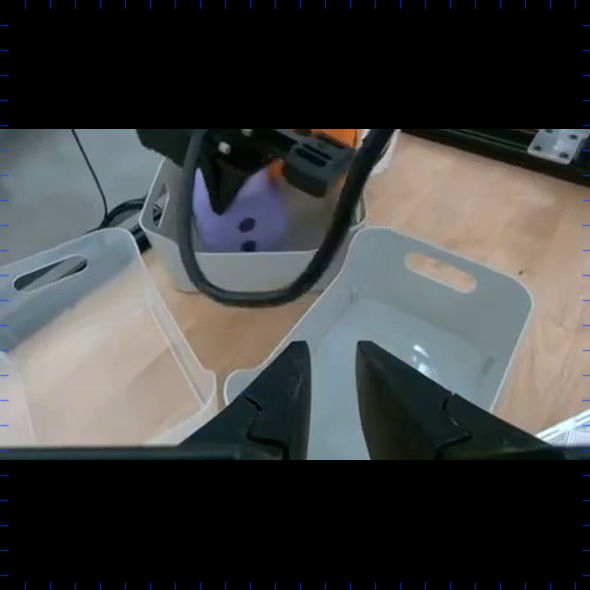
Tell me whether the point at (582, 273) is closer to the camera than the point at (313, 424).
no
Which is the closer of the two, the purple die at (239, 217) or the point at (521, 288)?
the point at (521, 288)
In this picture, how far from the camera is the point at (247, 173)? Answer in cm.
30cm
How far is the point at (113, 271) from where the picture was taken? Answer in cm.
37cm
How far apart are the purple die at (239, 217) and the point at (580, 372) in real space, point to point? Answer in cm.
31cm
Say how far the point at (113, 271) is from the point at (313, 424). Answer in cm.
22cm
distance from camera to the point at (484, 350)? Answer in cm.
35cm
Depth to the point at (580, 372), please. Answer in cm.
34cm
